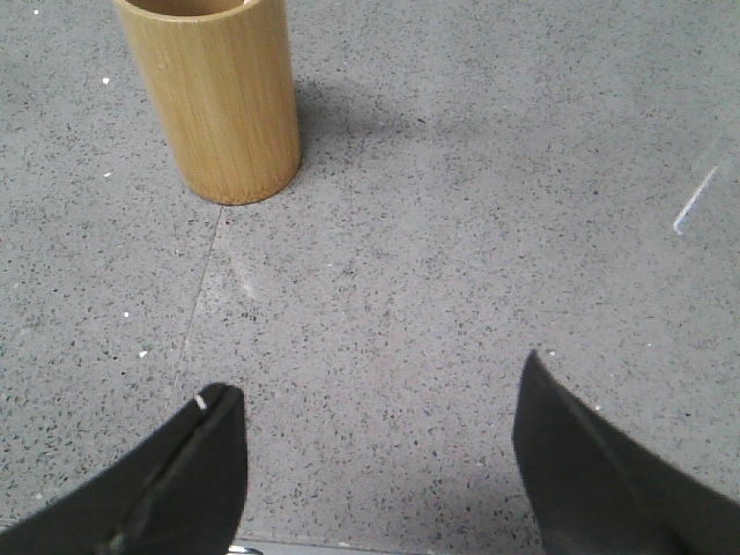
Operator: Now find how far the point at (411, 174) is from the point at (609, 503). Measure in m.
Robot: ~0.315m
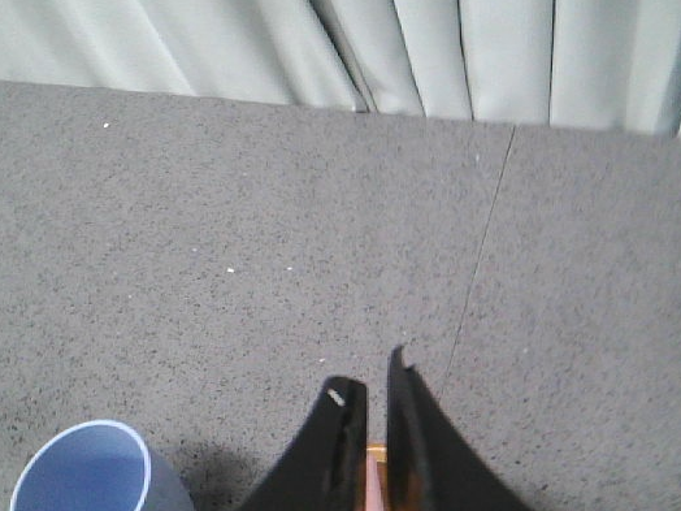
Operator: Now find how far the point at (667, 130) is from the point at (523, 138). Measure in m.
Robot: ~0.121m
